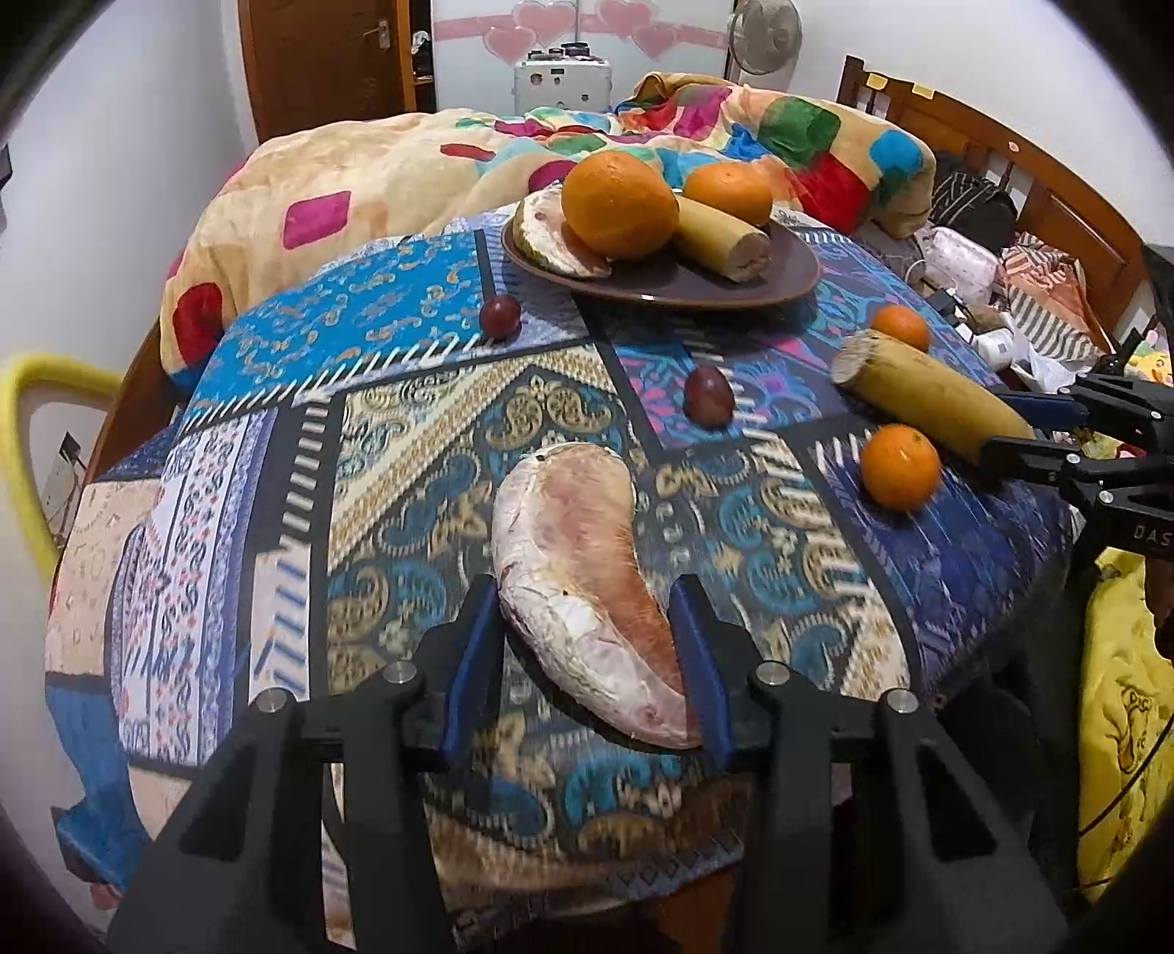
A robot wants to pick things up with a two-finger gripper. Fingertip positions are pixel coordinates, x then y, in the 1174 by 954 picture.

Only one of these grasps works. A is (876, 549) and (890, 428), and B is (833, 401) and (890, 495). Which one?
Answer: A

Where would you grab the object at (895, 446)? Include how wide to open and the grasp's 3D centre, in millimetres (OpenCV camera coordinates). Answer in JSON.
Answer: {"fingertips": [[823, 436], [952, 525]], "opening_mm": 66, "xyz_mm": [116, 3, 145]}

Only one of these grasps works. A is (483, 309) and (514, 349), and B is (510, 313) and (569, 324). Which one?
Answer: A

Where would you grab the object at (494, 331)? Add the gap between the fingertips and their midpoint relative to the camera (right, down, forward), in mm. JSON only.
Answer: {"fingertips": [[470, 324], [526, 336]], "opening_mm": 32, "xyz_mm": [-43, -68, 204]}

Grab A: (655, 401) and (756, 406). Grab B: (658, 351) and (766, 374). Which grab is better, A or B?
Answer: A

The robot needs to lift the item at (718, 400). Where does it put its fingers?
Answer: [[655, 388], [758, 416]]

